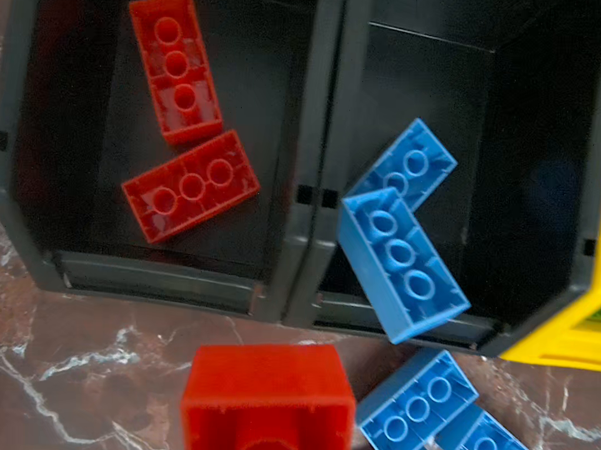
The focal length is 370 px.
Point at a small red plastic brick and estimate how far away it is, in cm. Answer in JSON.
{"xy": [162, 16], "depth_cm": 19.1}
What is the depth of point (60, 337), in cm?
21.3
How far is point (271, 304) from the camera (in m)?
0.178
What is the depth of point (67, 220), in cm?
18.0
